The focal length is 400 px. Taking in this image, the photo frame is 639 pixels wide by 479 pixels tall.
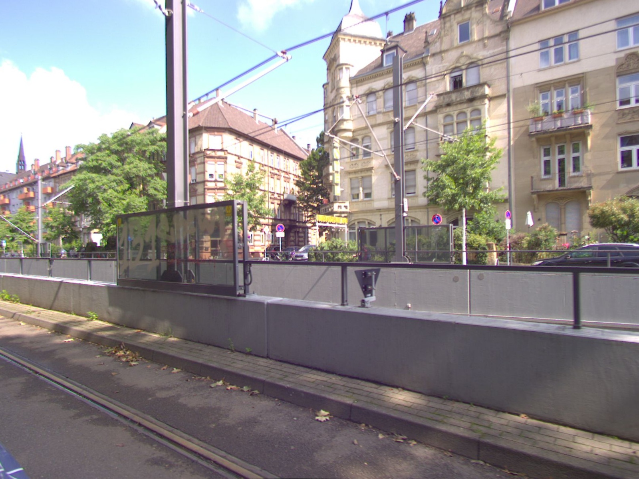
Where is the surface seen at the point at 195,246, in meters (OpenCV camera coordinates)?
(-1.69, 0.10, 5.31)

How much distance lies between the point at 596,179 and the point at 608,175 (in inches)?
24.3

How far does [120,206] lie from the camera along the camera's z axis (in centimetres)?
4077

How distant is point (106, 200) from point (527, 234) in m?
41.3

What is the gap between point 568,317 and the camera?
970 centimetres

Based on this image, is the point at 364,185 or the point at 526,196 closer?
the point at 526,196

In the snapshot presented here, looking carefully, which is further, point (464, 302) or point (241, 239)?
point (464, 302)

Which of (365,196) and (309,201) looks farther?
(309,201)

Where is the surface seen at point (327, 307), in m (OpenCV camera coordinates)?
(0.25, 2.23, 13.43)

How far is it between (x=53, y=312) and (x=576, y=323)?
11.5 m

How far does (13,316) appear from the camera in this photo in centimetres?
818

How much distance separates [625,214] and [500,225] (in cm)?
769

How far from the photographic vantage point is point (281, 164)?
60.9 m

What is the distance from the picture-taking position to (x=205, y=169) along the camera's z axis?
46695 mm

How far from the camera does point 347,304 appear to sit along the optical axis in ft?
43.4

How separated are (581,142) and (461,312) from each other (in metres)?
20.7

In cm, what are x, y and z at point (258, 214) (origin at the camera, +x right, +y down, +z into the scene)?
(-459, -184, 2944)

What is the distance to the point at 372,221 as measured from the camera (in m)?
34.1

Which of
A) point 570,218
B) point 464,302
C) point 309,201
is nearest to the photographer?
point 464,302

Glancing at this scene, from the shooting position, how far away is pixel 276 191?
5926 centimetres

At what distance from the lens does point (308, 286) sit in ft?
46.6

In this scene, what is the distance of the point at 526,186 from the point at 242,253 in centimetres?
2719

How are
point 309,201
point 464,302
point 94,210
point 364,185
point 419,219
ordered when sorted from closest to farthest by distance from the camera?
point 464,302
point 419,219
point 364,185
point 94,210
point 309,201
